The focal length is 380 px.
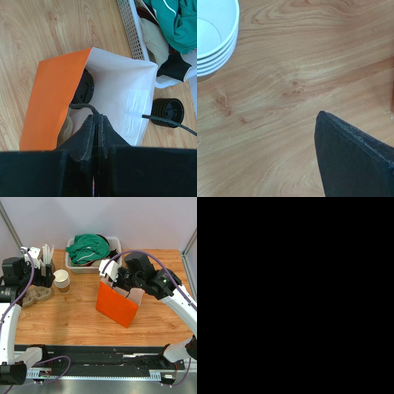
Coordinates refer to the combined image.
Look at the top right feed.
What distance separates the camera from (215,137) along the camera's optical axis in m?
0.441

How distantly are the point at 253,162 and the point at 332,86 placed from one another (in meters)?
0.134

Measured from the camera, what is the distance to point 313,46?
487mm

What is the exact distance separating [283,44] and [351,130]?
0.363 meters

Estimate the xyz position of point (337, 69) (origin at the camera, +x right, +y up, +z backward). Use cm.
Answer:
(4.9, 3.7, -48.9)

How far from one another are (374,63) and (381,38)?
0.115 feet

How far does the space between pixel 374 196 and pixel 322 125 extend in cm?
4.6

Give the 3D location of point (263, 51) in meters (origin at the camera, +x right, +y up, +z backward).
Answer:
(-0.041, 0.058, -0.472)

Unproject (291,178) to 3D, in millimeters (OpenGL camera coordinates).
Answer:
(-7, -93, -453)

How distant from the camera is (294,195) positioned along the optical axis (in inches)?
17.73

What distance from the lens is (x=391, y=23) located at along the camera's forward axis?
0.516 meters

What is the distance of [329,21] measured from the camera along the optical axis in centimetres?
49.8

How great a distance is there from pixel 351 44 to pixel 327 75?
2.03 inches

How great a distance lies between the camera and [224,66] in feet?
1.500

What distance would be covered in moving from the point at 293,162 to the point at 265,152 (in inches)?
1.38

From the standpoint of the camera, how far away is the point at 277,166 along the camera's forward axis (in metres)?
0.452

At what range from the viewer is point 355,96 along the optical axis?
1.600 ft

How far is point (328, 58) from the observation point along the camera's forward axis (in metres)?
0.489
